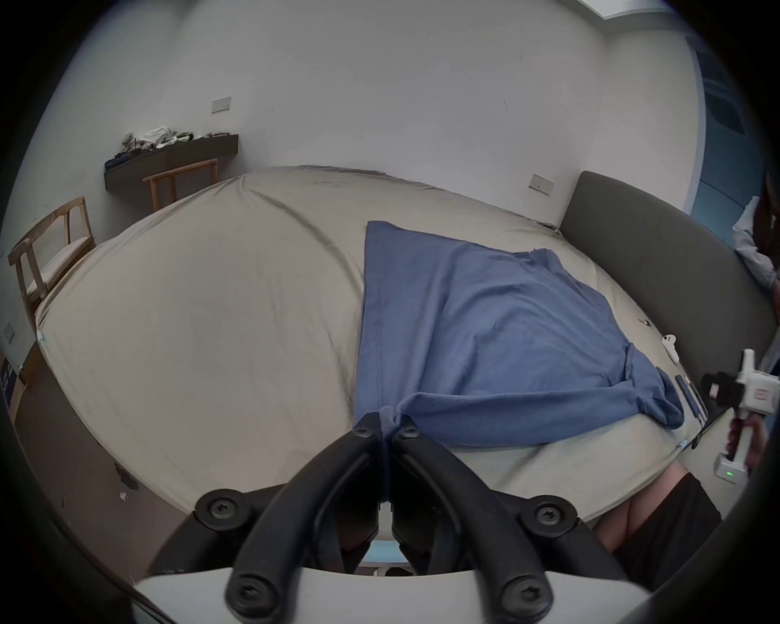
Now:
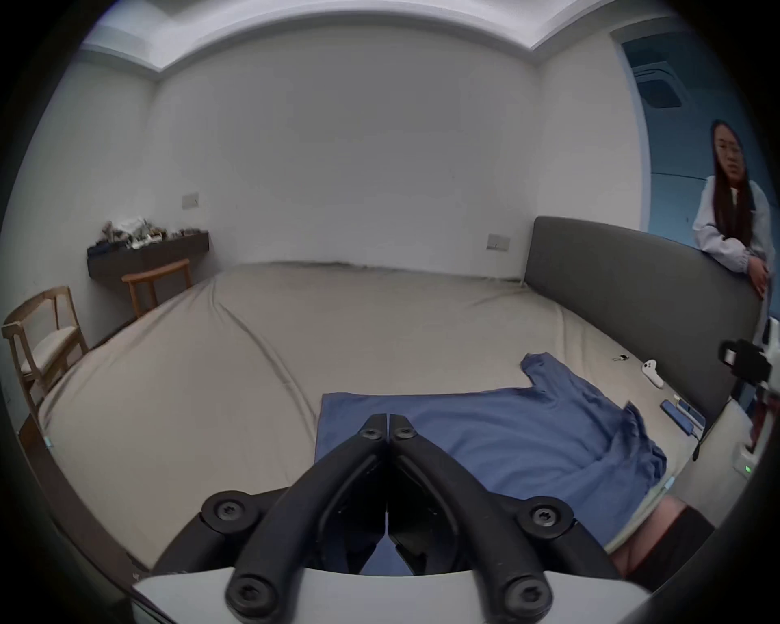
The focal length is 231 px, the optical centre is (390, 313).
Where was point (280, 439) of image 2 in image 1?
[318, 293]
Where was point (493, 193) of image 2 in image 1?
[544, 136]
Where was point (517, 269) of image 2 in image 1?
[554, 216]
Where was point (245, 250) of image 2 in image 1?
[277, 153]
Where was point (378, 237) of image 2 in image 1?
[420, 153]
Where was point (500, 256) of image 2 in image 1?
[541, 198]
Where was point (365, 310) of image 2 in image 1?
[407, 208]
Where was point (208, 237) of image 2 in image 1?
[238, 139]
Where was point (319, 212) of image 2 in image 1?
[362, 120]
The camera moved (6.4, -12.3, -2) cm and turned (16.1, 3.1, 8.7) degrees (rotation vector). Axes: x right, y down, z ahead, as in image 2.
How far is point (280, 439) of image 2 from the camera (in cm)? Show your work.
Same point in image 1: (318, 293)
Lens distortion: too large to triangulate
Estimated depth ≈ 29.5 cm
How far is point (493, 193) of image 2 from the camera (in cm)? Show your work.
Same point in image 1: (544, 136)
Lens distortion: too large to triangulate
Estimated depth ≈ 128.1 cm
